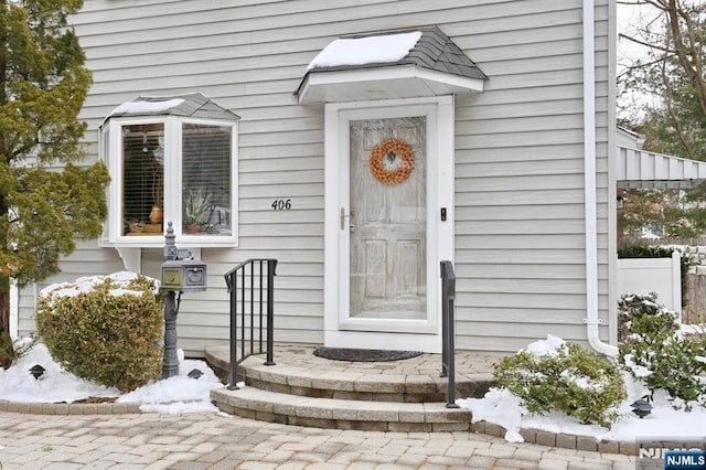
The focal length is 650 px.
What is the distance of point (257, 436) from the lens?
12.7 ft

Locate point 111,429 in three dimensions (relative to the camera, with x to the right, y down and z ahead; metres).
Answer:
(-1.52, 1.23, 4.07)

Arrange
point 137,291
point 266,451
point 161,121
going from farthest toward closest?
point 161,121 → point 137,291 → point 266,451

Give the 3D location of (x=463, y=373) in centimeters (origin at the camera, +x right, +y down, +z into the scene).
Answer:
(76, 95, 445)

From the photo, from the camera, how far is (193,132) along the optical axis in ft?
18.9

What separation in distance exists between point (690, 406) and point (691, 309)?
509 cm

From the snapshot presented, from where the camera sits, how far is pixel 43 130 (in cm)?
508

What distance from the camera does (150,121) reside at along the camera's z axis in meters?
5.71

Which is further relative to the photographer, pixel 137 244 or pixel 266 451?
pixel 137 244

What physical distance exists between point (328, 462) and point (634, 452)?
65.5 inches

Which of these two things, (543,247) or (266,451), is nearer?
(266,451)

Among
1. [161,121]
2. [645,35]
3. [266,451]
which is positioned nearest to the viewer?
[266,451]

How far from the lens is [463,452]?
3.53m

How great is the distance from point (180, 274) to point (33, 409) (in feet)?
4.49

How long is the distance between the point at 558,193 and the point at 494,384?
1646 millimetres

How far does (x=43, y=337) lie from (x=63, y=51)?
230 centimetres

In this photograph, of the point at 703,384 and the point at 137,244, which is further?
the point at 137,244

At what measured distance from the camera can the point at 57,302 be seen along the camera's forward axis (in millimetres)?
4680

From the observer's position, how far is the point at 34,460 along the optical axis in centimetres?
347

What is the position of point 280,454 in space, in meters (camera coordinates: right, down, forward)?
(-0.39, 1.19, 3.52)

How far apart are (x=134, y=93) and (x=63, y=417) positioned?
3189 mm

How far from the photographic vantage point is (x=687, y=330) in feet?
21.3

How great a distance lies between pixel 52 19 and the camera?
529 cm
